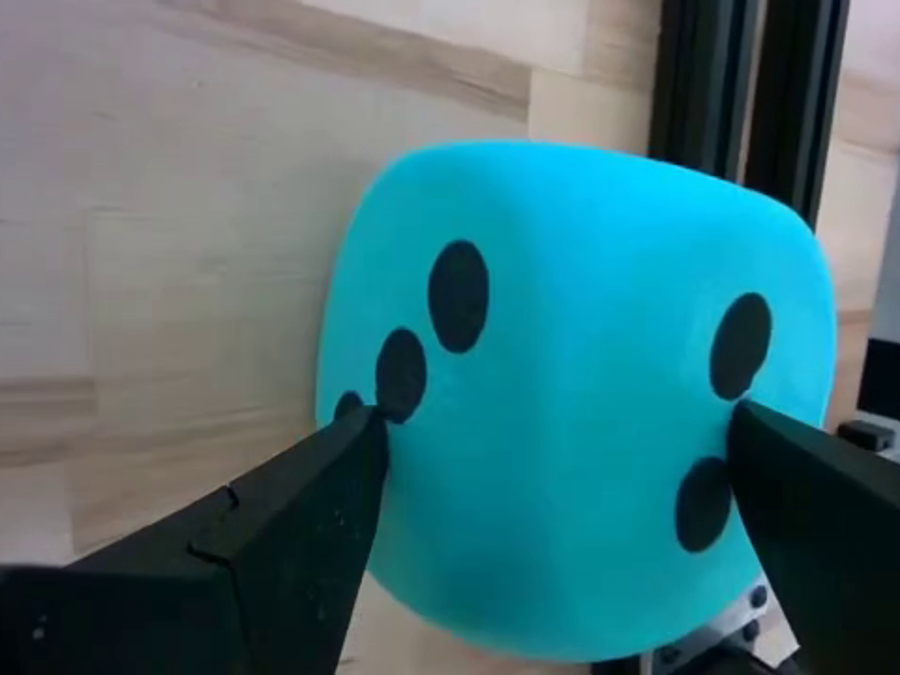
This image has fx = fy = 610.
Homework: given the wrist camera view, must the robot's hand move up or down to point directly at the teal die at pixel (580, 405)?
A. down
B. up
B

